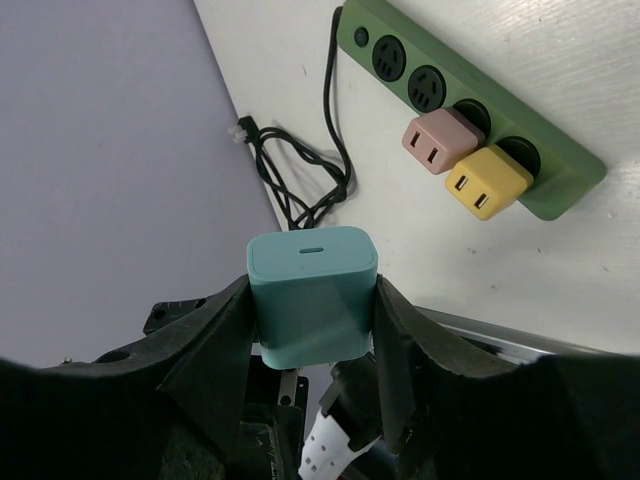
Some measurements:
### Does the yellow plug at (x=487, y=180) surpass 0.8 inches in width? Write 1 for yes and 0 for no.
1

### With the gripper opened to 4 inches, will the teal plug at (x=312, y=277) fit between the fingers? Write 1 for yes and 0 for no.
1

### Looking at the pink plug at (x=441, y=137), how wide is it, in inches?
About 1.9 inches across.

### Please compute the straight-line distance between the pink plug at (x=441, y=137) and the yellow plug at (x=487, y=180). (Unit: inches)
Straight line: 1.7 inches.

